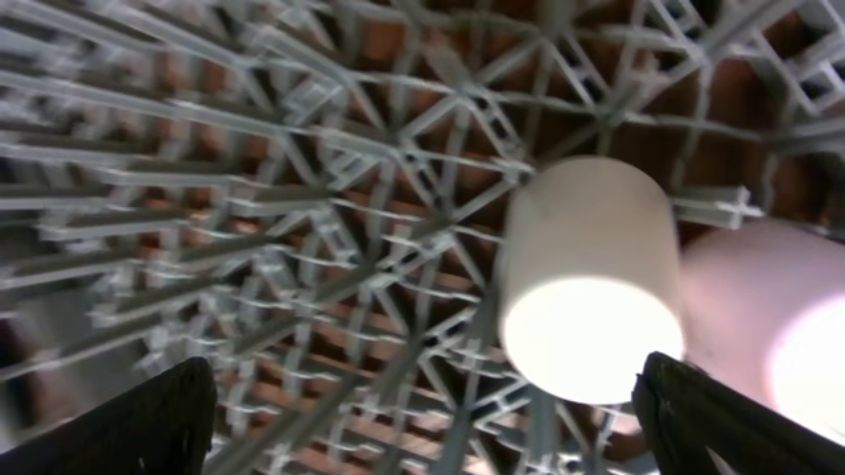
### Suppose a hand presses on the camera-view right side of the pink cup at [779, 317] and shoves it sideways; will the pink cup at [779, 317] go toward the gripper or away from the gripper?
Toward the gripper

### Suppose the pale cup at [590, 276] gets nudged to the right in the picture; would it end up more centred?
No

### If the pale cup at [590, 276] were pushed a little toward the left edge of the frame, would it get farther from the centre?
No

### If you read the photo like a line of English text, does the pink cup at [779, 317] come after or before the middle?
After

